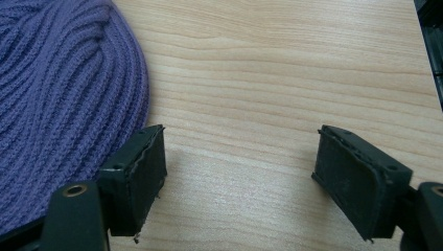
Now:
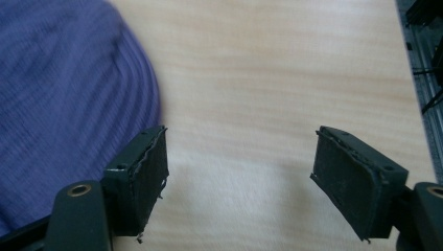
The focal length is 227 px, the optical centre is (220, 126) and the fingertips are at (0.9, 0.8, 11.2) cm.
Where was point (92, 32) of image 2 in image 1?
[77, 14]
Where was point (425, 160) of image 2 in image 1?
out of view
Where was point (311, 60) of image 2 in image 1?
[317, 50]
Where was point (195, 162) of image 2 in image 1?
[186, 158]
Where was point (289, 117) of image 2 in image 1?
[292, 111]
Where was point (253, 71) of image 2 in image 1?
[253, 61]
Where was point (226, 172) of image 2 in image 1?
[220, 169]
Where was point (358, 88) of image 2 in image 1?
[370, 81]
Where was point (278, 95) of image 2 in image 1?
[280, 87]
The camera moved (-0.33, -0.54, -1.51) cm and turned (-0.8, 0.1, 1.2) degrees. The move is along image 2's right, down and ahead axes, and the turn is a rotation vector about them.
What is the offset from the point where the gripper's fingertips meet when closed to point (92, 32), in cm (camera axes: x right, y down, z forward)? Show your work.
In image 1: (77, 14)
Lens distortion: small
With the camera's turn undone = (77, 14) rotated by (0.8, -0.1, -1.2) degrees = (73, 13)
Shift in x = 73 - 92 = -19 px
Pixels from centre = 73 - 220 = -147 px
Depth = (focal length * move right - pixels from centre * move ahead) / shift = (227 * (-0.33) - (-147) * (-1.51)) / (-19) = (-74.91 - 221.97) / (-19) = -296.88 / (-19) = 15.6 cm
Right of the camera = (x - centre x) * depth / focal length = (92 - 220) * 15.6 / 227 = -8.8 cm
Down from the camera = (y - centre y) * depth / focal length = (32 - 126) * 15.6 / 227 = -6.5 cm
Offset = (right, down, depth) - fingertips = (-8.8, -6.5, 15.6) - (0.9, 0.8, 11.2) = (-9.7, -7.3, 4.4) cm
Would closing now pinch that exact spot? no
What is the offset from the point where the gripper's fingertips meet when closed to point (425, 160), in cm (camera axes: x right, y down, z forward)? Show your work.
In image 1: out of view, so can't triangulate
Depth by eye: about 12.5 cm
Right of the camera = (x - centre x) * depth / focal length = (425 - 220) * 12.5 / 227 = 11.3 cm
Down from the camera = (y - centre y) * depth / focal length = (160 - 126) * 12.5 / 227 = 1.9 cm
Offset = (right, down, depth) - fingertips = (11.3, 1.9, 12.5) - (0.9, 0.8, 11.2) = (10.4, 1.1, 1.3) cm
Would closing now pinch that exact spot? no
